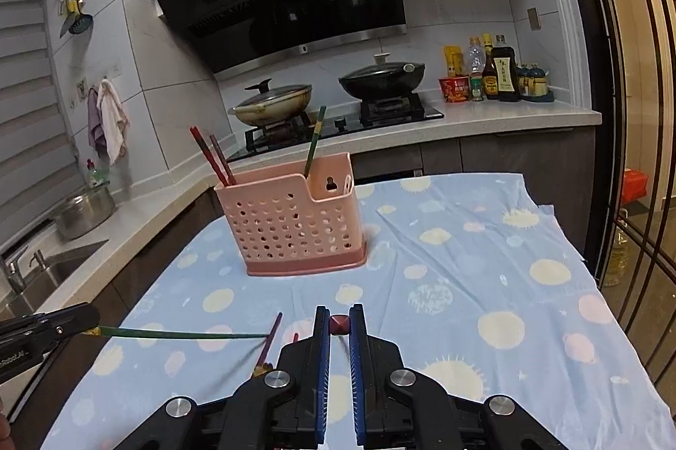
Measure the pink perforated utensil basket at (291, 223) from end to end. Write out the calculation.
True size ≈ 15.8 cm
Edge pixels: (281, 164), (301, 274)
Size in pixels = √((301 − 281)² + (274 − 164)²) = 112 px
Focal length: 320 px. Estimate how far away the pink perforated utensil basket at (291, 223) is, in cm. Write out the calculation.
Depth = focal length × true size ÷ size in pixels = 320 × 15.8 ÷ 112 = 45.1 cm
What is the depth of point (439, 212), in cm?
51.5
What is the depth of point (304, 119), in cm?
124.2
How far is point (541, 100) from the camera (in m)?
0.946
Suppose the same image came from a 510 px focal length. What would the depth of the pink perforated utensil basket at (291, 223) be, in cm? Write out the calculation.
Depth = focal length × true size ÷ size in pixels = 510 × 15.8 ÷ 112 = 71.9 cm
